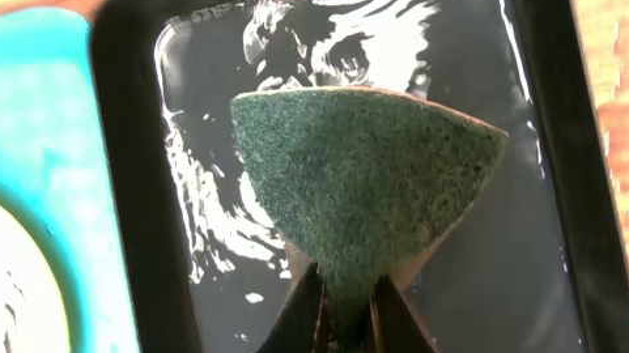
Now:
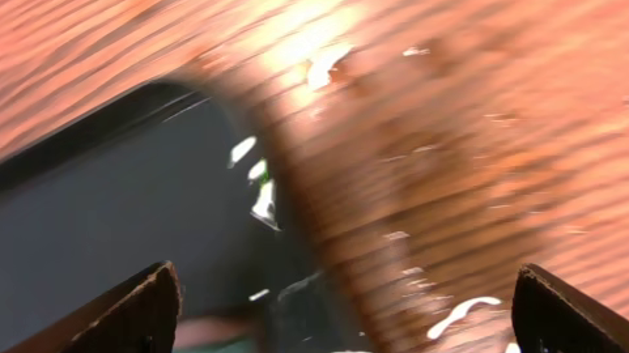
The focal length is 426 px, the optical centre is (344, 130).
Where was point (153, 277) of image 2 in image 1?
on the gripper
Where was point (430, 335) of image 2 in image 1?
hidden
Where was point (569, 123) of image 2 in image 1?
out of view
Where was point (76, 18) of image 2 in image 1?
out of view
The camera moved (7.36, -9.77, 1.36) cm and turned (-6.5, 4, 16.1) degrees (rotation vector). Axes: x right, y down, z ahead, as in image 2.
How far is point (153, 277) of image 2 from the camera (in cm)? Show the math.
In image 1: it moves with the camera, so can't triangulate
Depth by eye ≈ 8.4 cm
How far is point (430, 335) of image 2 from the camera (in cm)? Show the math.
In image 1: hidden, so can't triangulate
Depth by eye ≈ 18.4 cm
